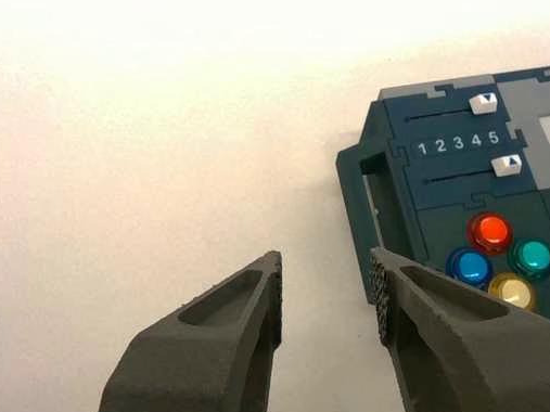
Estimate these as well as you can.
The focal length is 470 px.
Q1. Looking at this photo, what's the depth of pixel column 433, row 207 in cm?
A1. Roughly 35.0 centimetres.

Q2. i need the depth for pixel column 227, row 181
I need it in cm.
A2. 44.7 centimetres, roughly.

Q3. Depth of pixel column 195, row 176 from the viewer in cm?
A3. Looks like 45.0 centimetres.

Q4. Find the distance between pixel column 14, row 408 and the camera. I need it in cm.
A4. 38.5 centimetres or so.

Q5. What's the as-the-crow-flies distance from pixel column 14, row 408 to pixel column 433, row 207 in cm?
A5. That's roughly 36.4 centimetres.

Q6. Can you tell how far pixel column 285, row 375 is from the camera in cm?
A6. 38.8 centimetres or so.

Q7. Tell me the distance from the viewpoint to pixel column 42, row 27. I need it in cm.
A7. Pixel column 42, row 27 sits about 51.3 centimetres away.

